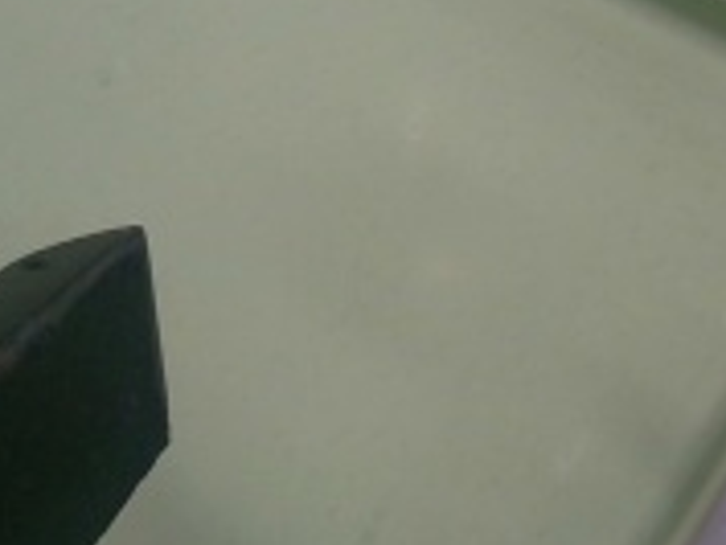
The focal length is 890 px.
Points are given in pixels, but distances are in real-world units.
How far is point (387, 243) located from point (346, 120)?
33 millimetres

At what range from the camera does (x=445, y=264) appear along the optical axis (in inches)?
7.04

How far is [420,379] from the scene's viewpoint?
0.171 m

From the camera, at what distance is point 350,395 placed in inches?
6.85

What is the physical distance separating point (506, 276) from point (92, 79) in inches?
4.52

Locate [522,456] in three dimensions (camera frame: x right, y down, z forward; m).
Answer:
(0.029, 0.033, 0.160)

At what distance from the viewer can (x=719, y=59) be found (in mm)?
178

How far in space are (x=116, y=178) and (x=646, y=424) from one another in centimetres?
12.7

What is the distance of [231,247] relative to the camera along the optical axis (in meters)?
0.194

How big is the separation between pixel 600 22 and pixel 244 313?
0.099 m

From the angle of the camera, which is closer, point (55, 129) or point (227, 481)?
point (227, 481)

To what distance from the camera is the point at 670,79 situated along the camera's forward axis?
18.0 cm

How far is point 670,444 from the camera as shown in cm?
15.3

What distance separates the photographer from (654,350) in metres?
0.160

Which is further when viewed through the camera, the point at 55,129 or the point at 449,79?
the point at 55,129

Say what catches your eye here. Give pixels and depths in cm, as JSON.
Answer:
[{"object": "tray", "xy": [162, 84], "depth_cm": 21.8}]

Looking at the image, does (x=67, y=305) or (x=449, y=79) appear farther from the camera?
(x=449, y=79)

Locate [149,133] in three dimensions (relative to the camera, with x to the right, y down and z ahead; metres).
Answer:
(-0.047, -0.032, 0.213)
